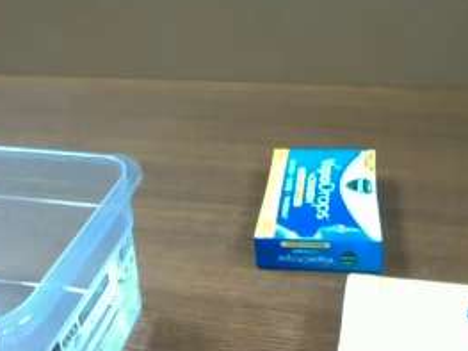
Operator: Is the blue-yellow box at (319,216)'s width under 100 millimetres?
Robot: Yes
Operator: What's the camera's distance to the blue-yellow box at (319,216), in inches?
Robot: 15.4 inches
